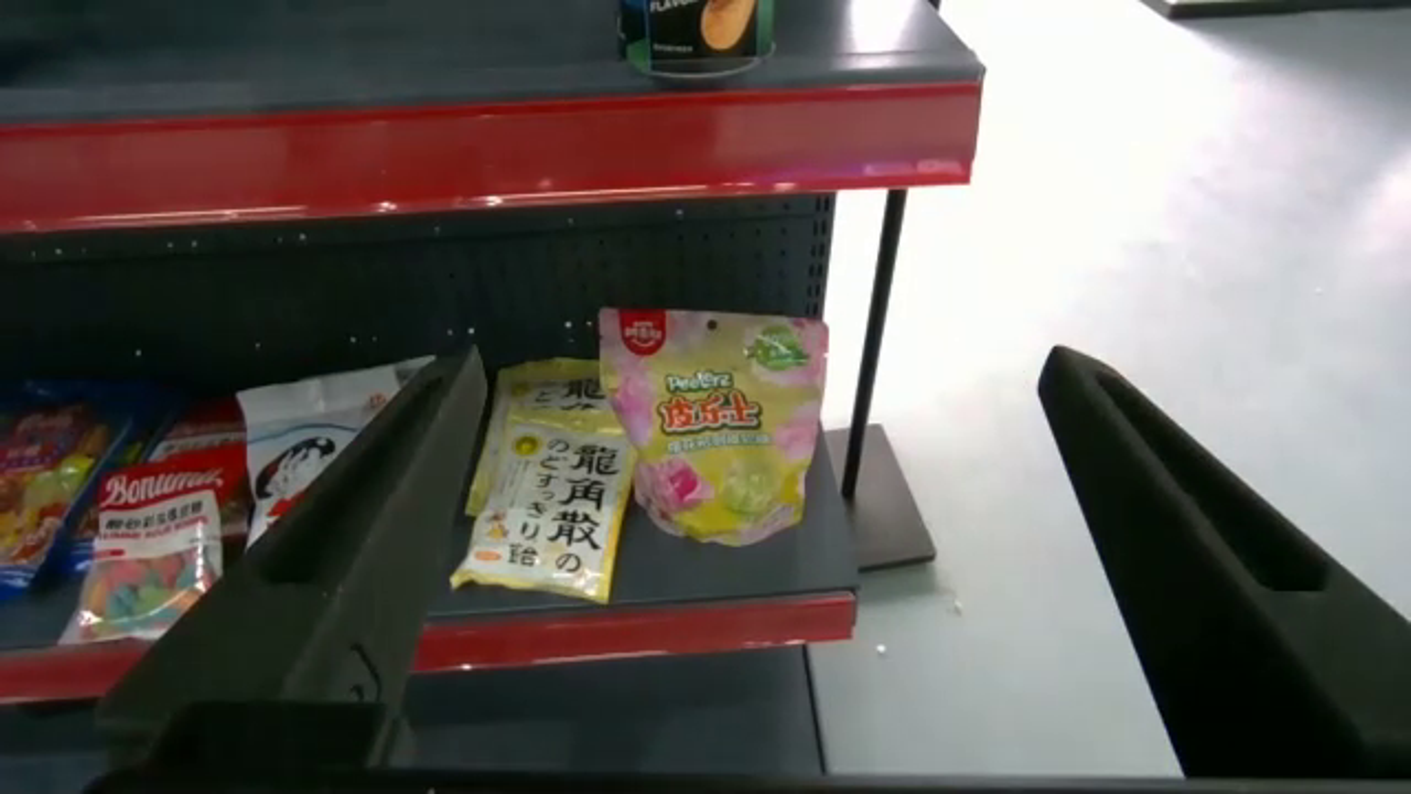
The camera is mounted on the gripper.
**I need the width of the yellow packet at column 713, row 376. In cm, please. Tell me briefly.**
I'd put it at 15.2cm.

